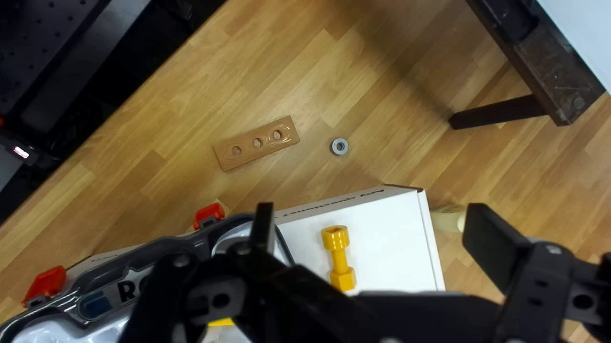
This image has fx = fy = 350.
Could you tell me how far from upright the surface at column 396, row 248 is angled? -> 87°.
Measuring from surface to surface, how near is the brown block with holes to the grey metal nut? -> 47 mm.
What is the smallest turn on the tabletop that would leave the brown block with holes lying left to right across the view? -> 22°.
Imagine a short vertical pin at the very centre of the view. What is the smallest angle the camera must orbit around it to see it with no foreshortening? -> 80°.
